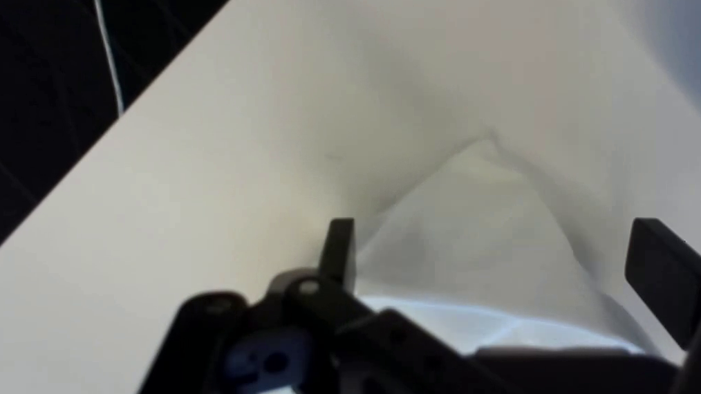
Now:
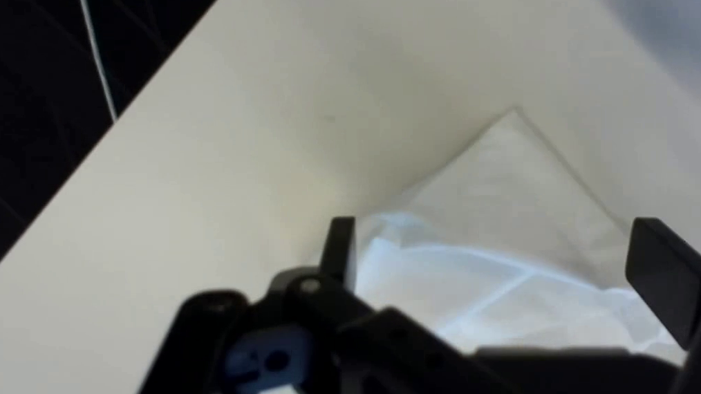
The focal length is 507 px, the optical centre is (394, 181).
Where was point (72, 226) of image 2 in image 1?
[46, 253]
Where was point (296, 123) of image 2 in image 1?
[298, 158]
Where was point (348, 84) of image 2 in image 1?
[357, 119]
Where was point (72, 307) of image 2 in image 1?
[44, 338]
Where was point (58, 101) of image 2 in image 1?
[61, 66]
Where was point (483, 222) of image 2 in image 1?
[497, 279]
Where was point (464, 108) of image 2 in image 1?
[486, 154]
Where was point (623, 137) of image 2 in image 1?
[661, 198]
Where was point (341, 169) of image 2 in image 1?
[344, 211]
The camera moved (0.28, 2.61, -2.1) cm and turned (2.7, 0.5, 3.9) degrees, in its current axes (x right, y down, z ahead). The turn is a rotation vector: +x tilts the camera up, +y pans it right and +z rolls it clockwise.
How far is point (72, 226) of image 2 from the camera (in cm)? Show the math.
Match in image 1: (46, 253)
Lens distortion: small
With the camera's turn undone = (46, 253) rotated by (-2.7, -0.5, -3.9) degrees = (43, 302)
Shift in y = 302 − 226 = 76 px
Pixels from centre = 302 − 181 = 121 px
Depth = (focal length × move down − pixels from centre × move ahead) ÷ shift = (507 × 2.61 − 121 × (-2.1)) ÷ 76 = (1323.27 − (-254.1)) ÷ 76 = 1577.37 ÷ 76 = 20.8 cm
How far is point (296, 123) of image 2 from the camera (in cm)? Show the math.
Match in image 1: (298, 158)
Lens distortion: small
With the camera's turn undone = (298, 158) rotated by (-2.7, -0.5, -3.9) degrees = (293, 189)
Shift in y = 189 − 123 = 66 px
Pixels from centre = 189 − 181 = 8 px
Depth = (focal length × move down − pixels from centre × move ahead) ÷ shift = (507 × 2.61 − 8 × (-2.1)) ÷ 66 = (1323.27 − (-16.8)) ÷ 66 = 1340.07 ÷ 66 = 20.3 cm
